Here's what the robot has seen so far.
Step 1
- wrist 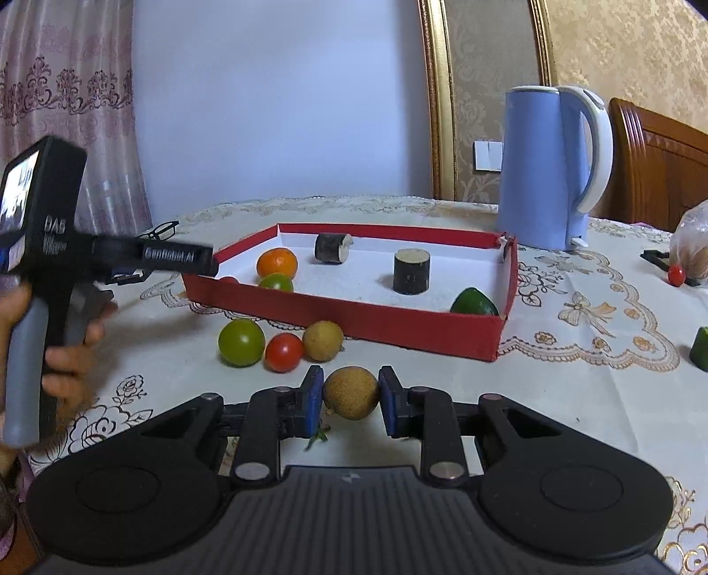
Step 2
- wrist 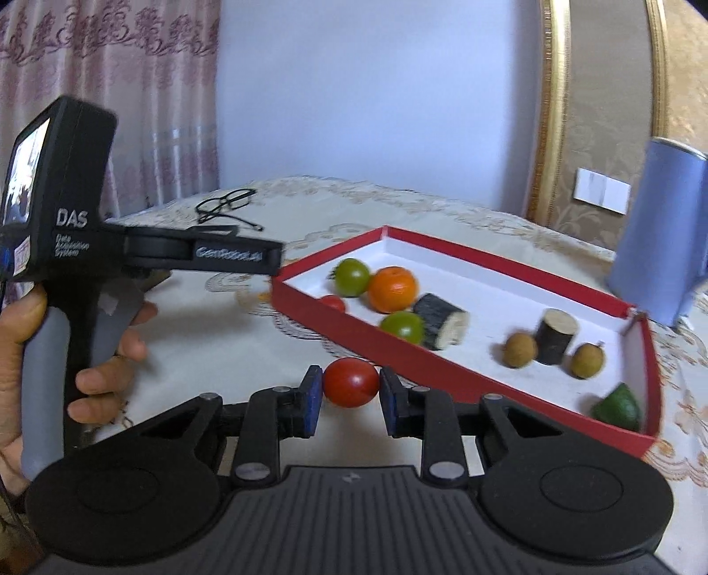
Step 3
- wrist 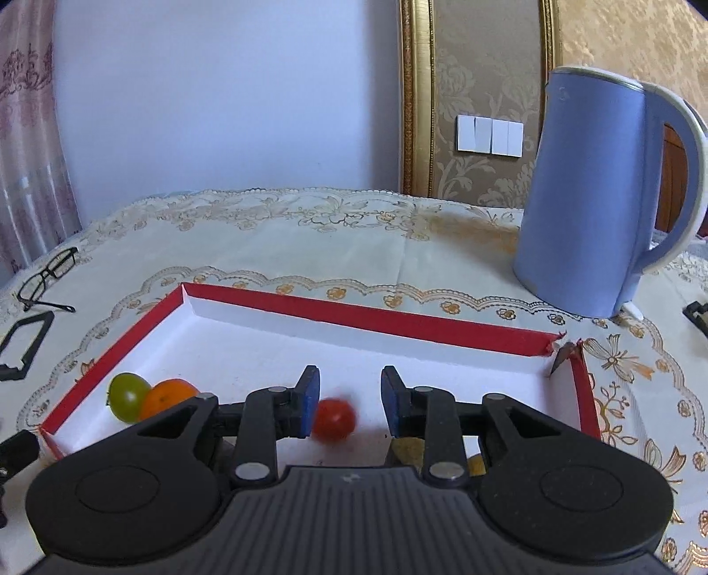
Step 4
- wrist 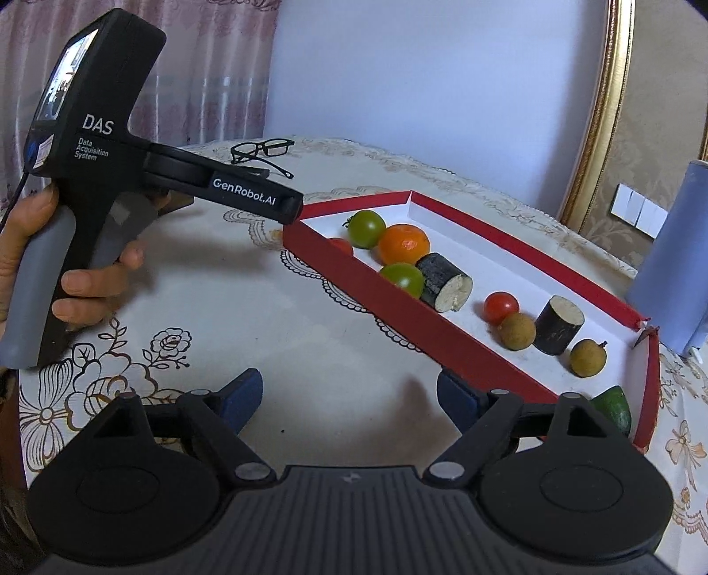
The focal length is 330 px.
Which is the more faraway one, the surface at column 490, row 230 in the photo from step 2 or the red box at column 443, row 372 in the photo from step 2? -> surface at column 490, row 230 in the photo from step 2
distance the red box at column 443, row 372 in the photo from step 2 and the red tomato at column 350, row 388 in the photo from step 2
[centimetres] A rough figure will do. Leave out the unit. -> 9
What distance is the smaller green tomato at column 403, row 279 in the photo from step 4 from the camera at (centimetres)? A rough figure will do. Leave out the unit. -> 22
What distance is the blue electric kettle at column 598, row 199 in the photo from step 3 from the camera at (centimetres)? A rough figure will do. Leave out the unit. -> 22
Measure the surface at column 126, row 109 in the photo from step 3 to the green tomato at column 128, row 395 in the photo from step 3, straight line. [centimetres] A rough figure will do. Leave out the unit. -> 104
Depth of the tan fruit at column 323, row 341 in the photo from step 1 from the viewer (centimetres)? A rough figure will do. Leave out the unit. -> 22
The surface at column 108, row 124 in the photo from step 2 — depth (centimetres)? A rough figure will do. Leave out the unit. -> 10
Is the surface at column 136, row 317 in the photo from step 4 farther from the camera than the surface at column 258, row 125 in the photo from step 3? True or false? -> False
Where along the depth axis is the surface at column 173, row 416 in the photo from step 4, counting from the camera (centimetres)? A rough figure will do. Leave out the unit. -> 8
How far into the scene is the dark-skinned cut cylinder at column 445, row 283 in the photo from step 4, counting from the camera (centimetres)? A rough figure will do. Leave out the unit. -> 22
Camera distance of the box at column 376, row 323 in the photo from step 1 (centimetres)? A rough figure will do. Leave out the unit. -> 23
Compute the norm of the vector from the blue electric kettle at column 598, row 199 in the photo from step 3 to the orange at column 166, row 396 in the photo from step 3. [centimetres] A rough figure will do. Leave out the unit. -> 35
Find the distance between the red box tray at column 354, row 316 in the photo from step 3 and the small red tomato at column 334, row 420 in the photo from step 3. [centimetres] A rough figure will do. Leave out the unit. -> 8
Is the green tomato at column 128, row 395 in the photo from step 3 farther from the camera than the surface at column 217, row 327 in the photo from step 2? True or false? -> False
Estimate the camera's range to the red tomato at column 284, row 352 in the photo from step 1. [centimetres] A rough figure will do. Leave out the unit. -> 21
